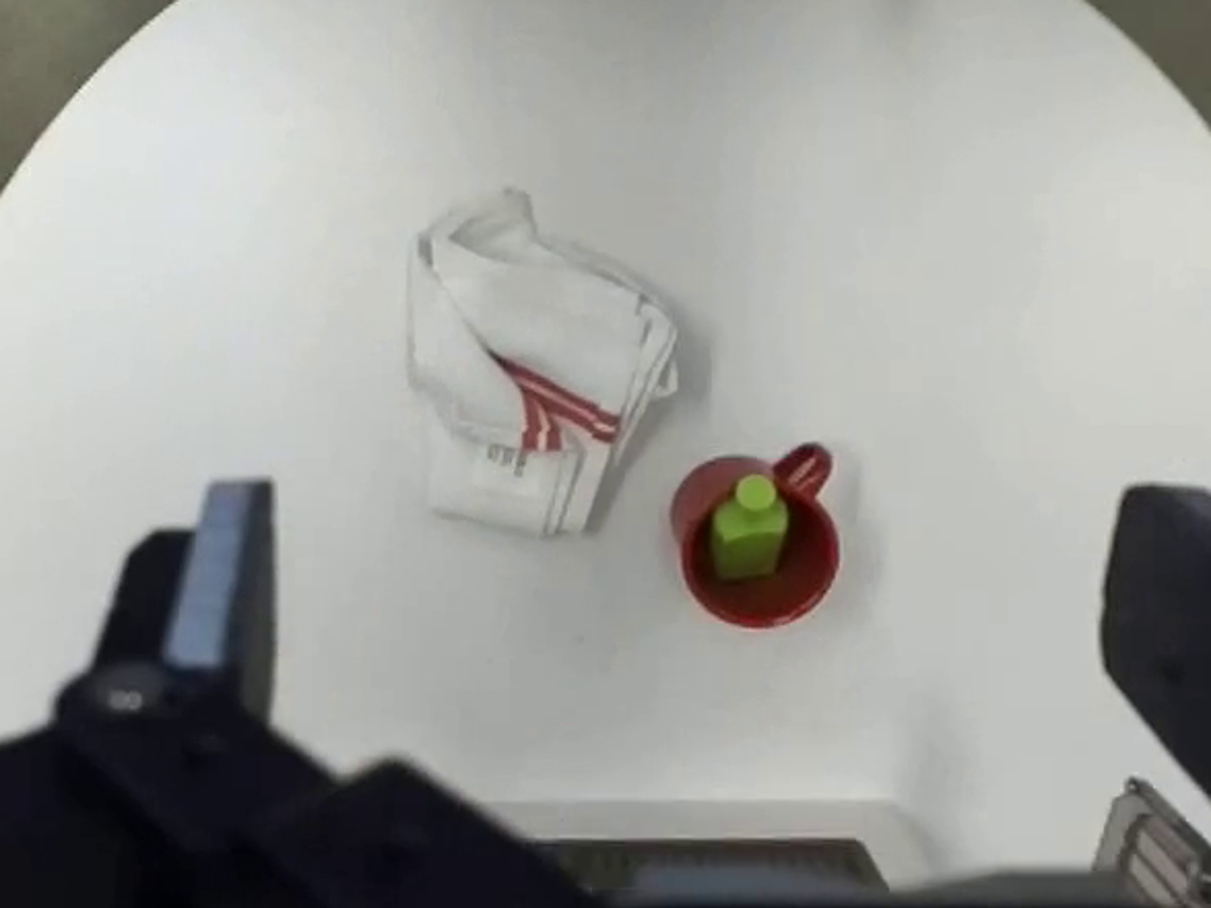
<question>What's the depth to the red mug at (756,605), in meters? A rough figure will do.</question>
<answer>I'd estimate 0.90 m.</answer>
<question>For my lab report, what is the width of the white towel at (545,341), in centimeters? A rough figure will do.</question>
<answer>My estimate is 16 cm.</answer>
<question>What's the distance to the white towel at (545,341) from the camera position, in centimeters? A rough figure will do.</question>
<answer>I'd estimate 90 cm.</answer>
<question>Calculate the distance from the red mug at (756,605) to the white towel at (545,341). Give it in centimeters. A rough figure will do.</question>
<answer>I'd say 20 cm.</answer>
